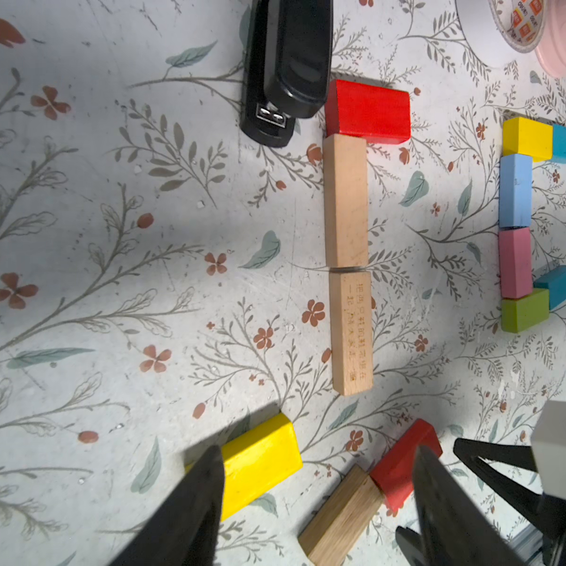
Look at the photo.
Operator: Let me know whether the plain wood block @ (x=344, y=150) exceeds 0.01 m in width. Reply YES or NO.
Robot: YES
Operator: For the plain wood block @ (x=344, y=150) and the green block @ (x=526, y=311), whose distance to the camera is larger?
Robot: green block
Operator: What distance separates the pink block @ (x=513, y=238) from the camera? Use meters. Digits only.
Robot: 0.289
